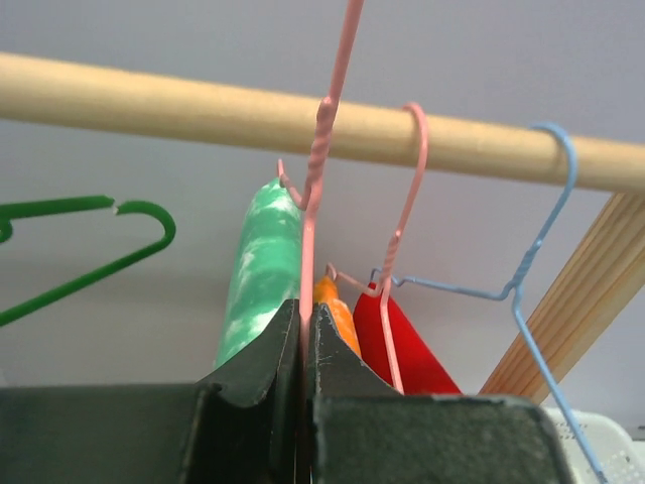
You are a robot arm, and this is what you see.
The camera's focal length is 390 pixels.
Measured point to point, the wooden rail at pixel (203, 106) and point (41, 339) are 537 millimeters apart.
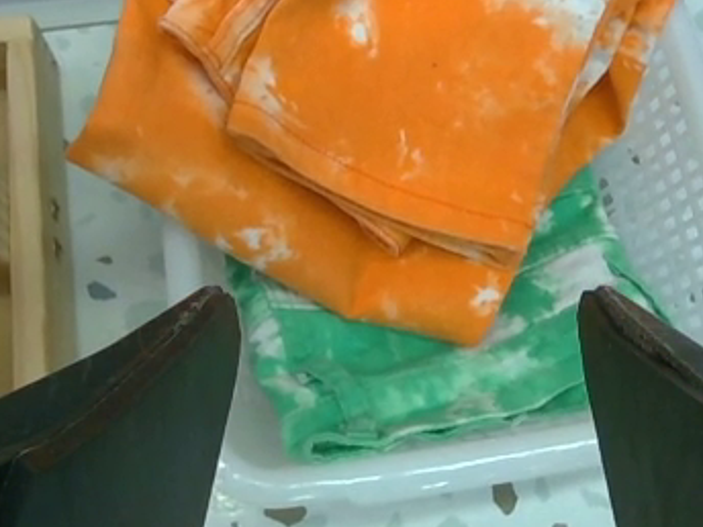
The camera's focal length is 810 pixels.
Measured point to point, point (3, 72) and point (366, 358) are 246 millimeters apart.
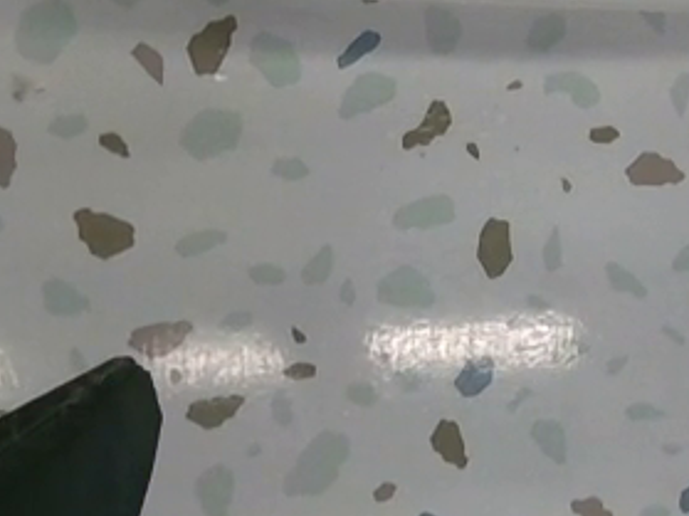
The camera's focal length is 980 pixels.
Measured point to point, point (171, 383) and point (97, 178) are 71 millimeters apart.
